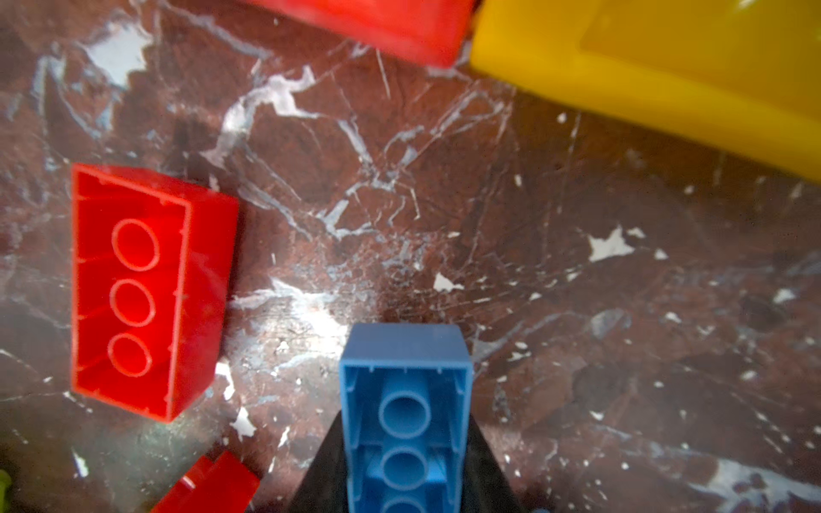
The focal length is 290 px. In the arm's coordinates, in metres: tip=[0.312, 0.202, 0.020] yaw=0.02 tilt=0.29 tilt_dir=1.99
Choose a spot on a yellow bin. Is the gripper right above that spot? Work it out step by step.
Yellow bin: pixel (705, 70)
Going straight down, the gripper lands at: (396, 423)
Gap right in the image ≈ 0.051 m
Gap up in the image ≈ 0.086 m
Image right, in the arm's axes = (cos(yaw), sin(yaw)) = (cos(0.02), sin(0.02)) = (1.000, 0.020)
Image up, in the arm's axes = (-sin(yaw), cos(yaw)) = (-0.020, 1.000)
Move = gap right × image right + gap up × image up = 0.051 × (1.000, 0.020) + 0.086 × (-0.020, 1.000) = (0.049, 0.087) m
Target = tip + move = (0.312, 0.202) + (0.049, 0.087) = (0.361, 0.289) m
Length of the move = √(0.049² + 0.087²) = 0.100 m
Lined up (within 0.02 m)? 0.100 ≥ 0.02, so no
